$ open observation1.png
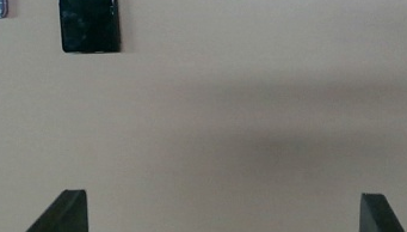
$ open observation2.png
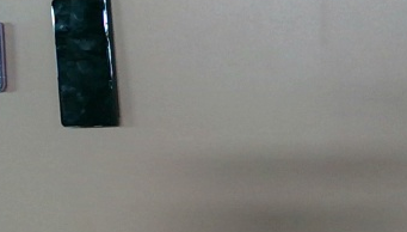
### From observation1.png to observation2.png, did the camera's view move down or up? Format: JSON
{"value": "up"}

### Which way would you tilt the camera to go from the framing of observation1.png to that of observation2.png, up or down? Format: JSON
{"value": "up"}

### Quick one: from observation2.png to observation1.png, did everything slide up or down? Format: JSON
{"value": "up"}

